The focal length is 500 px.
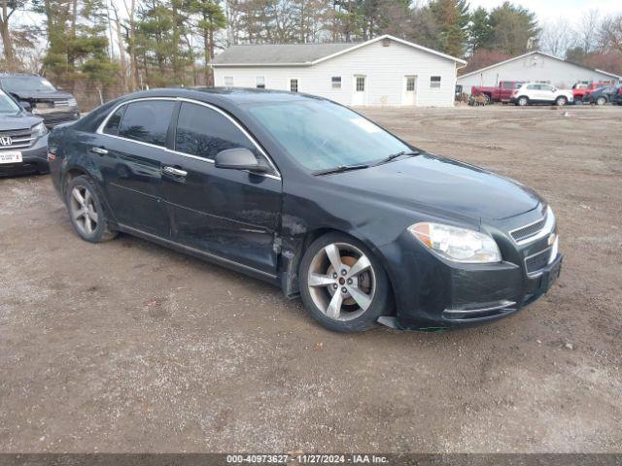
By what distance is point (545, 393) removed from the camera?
282 centimetres

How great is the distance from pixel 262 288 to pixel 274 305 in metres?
0.33

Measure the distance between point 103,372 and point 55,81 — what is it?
101 ft

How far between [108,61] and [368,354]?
31889mm

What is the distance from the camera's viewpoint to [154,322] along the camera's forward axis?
11.8 feet

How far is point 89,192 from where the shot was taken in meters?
5.06

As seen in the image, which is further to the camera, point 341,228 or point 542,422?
point 341,228

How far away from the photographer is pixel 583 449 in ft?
7.90

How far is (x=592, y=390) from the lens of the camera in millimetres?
2842

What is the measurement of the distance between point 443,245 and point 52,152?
449cm

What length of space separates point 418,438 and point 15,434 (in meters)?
1.99

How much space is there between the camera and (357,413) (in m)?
2.66

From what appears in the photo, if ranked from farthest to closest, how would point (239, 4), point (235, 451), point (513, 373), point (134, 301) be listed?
point (239, 4) > point (134, 301) > point (513, 373) > point (235, 451)

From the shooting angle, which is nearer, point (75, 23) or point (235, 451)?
point (235, 451)

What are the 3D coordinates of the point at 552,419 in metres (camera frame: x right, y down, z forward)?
(1.26, 0.97, 2.61)

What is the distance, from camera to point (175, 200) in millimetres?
4168

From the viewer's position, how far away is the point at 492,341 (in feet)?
11.0

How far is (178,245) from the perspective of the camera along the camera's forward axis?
4.32m

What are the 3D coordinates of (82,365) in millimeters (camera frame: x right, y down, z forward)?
(-1394, 808, 3053)

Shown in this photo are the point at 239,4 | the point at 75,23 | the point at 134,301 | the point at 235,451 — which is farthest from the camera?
the point at 239,4

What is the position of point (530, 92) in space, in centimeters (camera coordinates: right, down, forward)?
(1519, -974, 3475)

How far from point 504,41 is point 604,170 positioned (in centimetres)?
6271

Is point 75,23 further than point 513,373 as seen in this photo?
Yes
